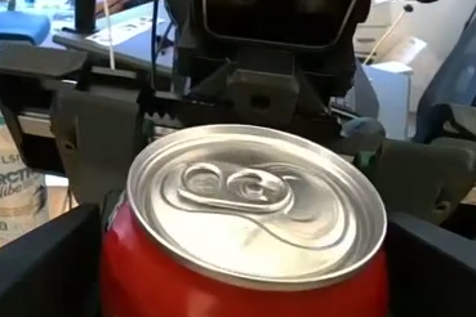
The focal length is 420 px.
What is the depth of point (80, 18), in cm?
95.1
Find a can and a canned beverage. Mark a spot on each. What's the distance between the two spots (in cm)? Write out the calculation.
Can: at (245, 272), depth: about 7.1 cm
Canned beverage: at (13, 183), depth: about 36.4 cm
Gap across the image: about 16.4 cm
Depth gap = 36.4 - 7.1 = 29.3 cm
Total distance = sqrt(gap across the image^2 + depth gap^2) = sqrt(16.4^2 + 29.3^2) = 33.6 cm
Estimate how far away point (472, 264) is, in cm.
7.0
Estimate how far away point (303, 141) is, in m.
0.101
